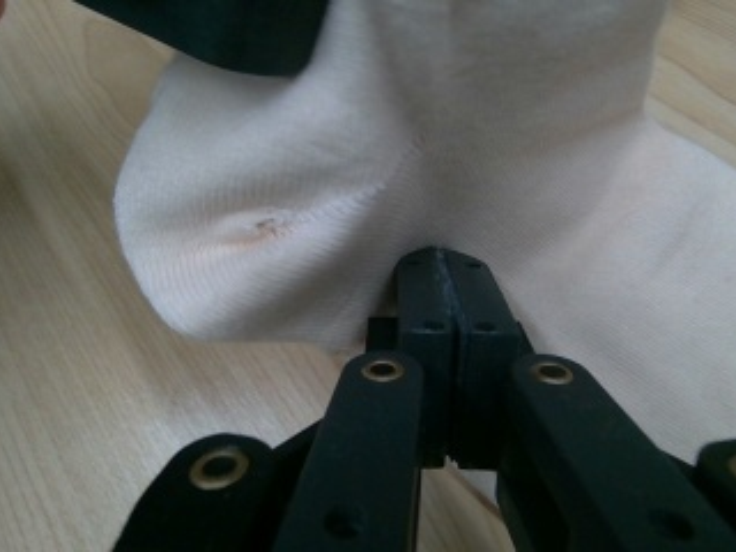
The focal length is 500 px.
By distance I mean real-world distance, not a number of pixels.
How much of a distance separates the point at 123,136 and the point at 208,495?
0.138m

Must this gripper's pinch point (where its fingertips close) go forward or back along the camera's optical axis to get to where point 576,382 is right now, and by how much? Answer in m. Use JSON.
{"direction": "back", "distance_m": 0.047}

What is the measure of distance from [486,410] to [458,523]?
1.31 inches

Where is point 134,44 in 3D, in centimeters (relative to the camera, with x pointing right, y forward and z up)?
(-8.1, 17.9, 8.1)

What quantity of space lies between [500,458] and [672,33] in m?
0.133

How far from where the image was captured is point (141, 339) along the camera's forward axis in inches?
4.93

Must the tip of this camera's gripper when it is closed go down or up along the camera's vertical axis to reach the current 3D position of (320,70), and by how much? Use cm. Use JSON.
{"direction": "up", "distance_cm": 3.6}

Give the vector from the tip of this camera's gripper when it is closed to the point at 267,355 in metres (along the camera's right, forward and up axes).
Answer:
(-0.038, 0.005, -0.010)

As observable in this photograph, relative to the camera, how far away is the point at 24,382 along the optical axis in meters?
0.126

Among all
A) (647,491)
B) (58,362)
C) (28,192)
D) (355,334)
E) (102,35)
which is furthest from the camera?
(102,35)

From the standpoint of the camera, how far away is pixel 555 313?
9.8cm

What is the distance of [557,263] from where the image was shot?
0.334 ft

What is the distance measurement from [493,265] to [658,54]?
8.7cm

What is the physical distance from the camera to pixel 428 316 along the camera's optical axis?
0.077 meters

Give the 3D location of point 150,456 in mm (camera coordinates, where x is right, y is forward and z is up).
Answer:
(-47, 111, -40)

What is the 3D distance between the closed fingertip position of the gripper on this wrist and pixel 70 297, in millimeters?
96

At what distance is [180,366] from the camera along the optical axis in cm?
12.0

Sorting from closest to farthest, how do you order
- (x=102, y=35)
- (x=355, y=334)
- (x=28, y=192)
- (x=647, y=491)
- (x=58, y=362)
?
1. (x=647, y=491)
2. (x=355, y=334)
3. (x=58, y=362)
4. (x=28, y=192)
5. (x=102, y=35)

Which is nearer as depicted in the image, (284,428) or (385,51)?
(385,51)

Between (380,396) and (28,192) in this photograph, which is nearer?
(380,396)

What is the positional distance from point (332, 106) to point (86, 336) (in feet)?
0.314

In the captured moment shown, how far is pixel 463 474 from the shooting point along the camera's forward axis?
0.094 meters

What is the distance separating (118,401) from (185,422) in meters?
0.018

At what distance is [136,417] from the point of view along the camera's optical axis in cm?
11.6

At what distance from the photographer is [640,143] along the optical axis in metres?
0.108

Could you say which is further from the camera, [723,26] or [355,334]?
[723,26]

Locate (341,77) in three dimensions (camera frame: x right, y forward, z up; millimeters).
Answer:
(-3, 68, 27)
